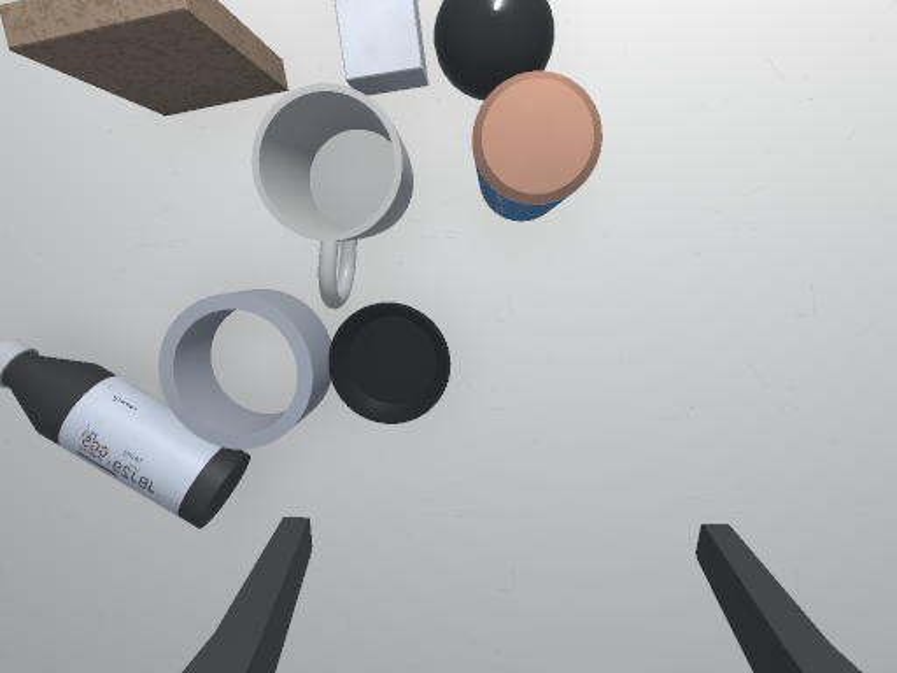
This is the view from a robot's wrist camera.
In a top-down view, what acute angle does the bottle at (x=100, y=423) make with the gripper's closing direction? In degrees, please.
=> 30
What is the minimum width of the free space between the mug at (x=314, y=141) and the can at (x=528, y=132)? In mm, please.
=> 37
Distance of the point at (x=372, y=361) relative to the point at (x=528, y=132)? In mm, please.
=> 199
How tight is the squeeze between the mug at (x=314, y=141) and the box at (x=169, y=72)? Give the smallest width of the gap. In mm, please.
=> 32
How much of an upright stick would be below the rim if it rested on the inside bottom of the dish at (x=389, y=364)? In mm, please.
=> 12
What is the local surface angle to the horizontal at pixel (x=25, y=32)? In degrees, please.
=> 0
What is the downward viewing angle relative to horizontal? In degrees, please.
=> 81
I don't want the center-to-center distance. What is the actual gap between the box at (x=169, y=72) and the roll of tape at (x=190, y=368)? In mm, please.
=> 118
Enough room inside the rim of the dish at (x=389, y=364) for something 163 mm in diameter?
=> no
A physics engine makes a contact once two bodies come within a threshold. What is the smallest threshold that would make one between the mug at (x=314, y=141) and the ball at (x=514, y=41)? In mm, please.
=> 41
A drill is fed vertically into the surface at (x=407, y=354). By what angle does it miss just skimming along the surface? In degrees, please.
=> 90
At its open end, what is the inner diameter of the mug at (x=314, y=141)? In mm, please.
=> 71
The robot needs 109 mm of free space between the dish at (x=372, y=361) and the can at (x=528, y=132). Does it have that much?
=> no
